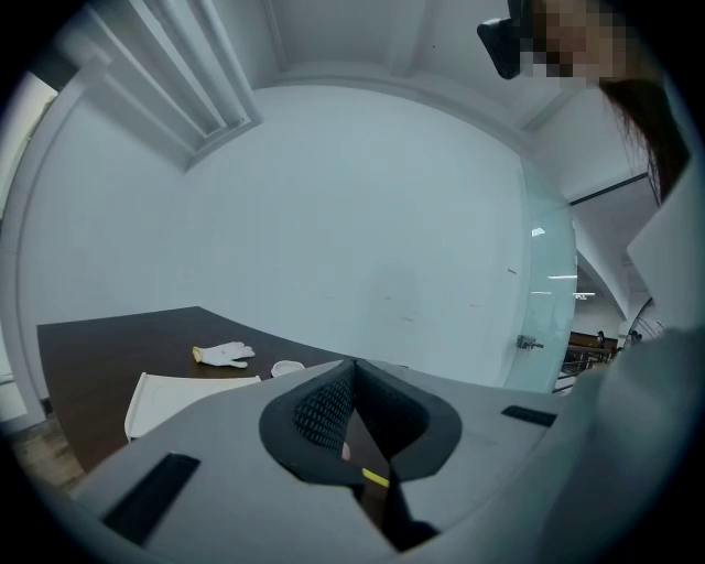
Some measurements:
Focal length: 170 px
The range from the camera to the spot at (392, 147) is 843 mm.
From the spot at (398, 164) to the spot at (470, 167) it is 545 mm.
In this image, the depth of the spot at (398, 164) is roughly 838 mm.
